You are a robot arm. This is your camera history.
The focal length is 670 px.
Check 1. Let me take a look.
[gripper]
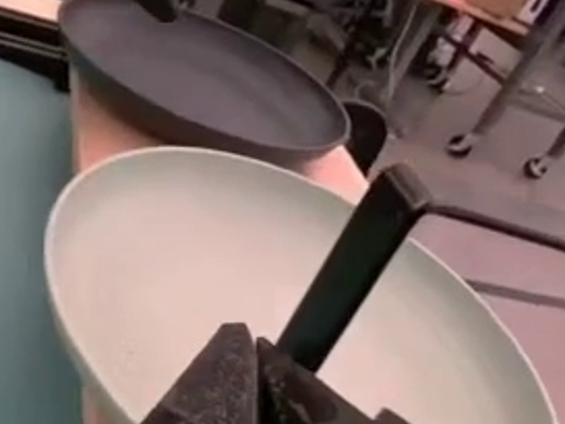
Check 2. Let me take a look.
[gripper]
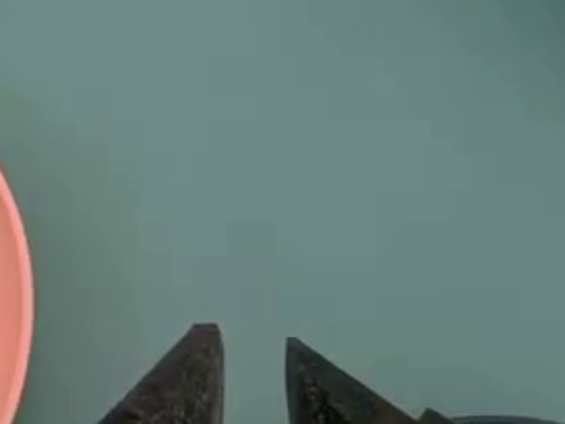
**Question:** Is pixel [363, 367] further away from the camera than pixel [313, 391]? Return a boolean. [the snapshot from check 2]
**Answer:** True

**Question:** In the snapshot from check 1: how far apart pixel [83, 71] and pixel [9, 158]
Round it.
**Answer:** Close to 6 cm.

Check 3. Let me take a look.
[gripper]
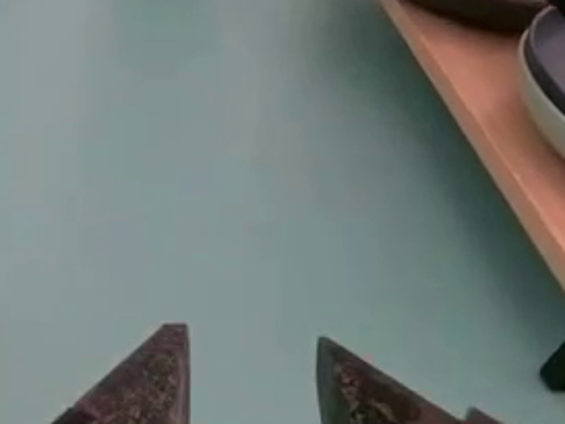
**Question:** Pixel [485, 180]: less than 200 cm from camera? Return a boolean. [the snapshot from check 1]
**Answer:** False

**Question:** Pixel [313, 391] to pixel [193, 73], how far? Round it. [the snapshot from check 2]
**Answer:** Approximately 19 cm.

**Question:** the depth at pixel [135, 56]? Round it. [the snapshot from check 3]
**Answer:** The camera is 41 cm from pixel [135, 56].

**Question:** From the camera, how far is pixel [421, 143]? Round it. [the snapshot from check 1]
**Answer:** That's 351 cm.

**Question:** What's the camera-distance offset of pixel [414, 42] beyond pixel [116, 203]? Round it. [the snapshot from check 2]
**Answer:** About 7 cm.

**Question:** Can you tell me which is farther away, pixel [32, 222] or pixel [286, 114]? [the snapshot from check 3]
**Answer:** Pixel [286, 114] is further away.

